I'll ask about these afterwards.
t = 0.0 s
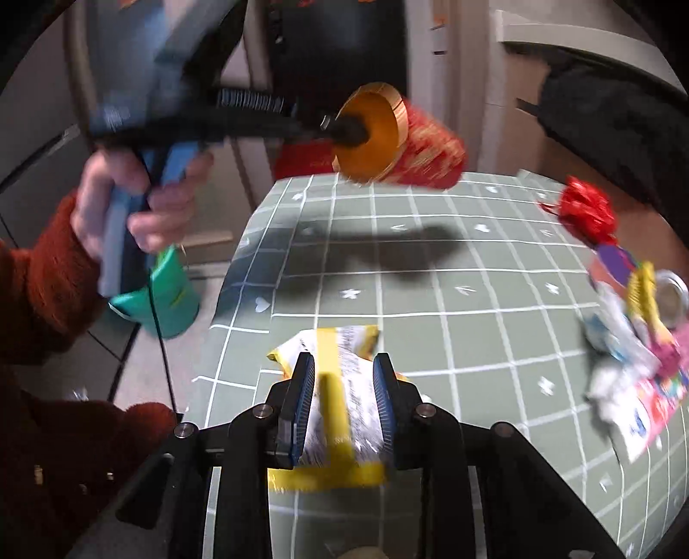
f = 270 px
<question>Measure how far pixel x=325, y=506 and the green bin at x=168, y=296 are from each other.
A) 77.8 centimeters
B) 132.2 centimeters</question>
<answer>A</answer>
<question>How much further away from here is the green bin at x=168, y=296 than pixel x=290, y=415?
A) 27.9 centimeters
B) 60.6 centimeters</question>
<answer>B</answer>
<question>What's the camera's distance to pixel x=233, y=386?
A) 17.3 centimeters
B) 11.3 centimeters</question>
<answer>A</answer>
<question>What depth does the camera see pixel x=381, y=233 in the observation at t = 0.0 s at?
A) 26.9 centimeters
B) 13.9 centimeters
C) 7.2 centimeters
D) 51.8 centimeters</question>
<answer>A</answer>
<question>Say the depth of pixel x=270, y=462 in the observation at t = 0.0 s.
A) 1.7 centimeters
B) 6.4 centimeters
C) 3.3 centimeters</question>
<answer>B</answer>
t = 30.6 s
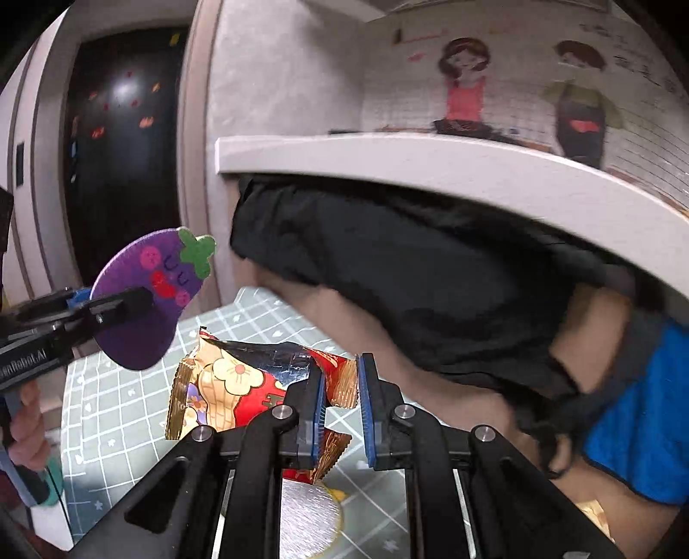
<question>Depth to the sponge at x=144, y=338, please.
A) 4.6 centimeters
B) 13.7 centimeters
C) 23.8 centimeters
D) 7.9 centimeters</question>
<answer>B</answer>
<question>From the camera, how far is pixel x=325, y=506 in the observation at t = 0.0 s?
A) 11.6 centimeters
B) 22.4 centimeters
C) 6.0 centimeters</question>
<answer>A</answer>
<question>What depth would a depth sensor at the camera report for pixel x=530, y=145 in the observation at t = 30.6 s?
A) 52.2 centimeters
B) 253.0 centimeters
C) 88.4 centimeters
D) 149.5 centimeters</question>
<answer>A</answer>
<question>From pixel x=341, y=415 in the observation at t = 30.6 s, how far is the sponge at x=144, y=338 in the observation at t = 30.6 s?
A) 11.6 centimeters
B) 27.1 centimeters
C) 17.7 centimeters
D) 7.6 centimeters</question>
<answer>B</answer>
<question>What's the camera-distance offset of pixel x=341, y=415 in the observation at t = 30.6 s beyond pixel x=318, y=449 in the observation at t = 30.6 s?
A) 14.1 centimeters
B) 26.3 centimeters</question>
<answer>B</answer>
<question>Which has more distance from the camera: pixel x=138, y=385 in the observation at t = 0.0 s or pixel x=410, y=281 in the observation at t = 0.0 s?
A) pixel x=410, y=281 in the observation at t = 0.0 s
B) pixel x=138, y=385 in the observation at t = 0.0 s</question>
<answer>B</answer>
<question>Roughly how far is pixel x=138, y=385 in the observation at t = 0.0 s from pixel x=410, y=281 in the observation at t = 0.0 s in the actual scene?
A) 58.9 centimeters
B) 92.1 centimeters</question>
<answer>B</answer>
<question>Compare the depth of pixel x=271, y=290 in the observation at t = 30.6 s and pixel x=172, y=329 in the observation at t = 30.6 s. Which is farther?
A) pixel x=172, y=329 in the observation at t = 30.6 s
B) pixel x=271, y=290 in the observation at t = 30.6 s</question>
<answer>B</answer>
